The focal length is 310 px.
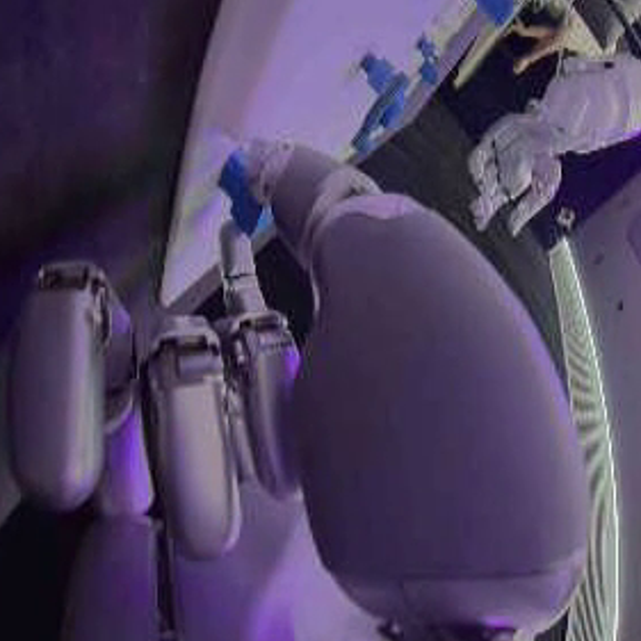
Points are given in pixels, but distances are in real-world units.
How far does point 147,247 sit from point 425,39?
0.824ft

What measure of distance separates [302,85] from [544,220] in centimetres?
289.1

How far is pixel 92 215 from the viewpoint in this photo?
0.268 feet

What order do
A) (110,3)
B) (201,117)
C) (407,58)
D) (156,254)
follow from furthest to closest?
(407,58) → (156,254) → (201,117) → (110,3)

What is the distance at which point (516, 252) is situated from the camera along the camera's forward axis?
6.000 ft

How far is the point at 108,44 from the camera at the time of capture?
0.048 metres

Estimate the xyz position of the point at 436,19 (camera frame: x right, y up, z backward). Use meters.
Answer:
(0.096, 0.195, -0.193)

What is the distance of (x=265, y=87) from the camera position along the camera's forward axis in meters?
0.079

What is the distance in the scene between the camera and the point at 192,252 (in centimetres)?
15.9

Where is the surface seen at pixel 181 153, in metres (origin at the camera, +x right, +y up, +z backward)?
(-0.052, 0.048, -0.100)

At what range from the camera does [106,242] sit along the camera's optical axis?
9.7cm

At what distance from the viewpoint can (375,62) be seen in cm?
11.9

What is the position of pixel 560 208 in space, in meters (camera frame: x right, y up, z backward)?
(2.063, 0.729, -2.101)

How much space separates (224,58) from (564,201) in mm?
3001

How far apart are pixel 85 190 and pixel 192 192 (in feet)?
0.158

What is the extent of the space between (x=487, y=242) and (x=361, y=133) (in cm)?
156.8

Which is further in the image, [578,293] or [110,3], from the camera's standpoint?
[578,293]

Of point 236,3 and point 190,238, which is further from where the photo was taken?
point 190,238

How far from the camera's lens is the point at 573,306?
1.841m

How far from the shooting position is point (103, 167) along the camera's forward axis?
0.073 m

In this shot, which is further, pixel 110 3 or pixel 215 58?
pixel 215 58

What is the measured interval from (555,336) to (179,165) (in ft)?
7.736

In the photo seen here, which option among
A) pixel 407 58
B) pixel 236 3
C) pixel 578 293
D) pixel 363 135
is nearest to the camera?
pixel 236 3
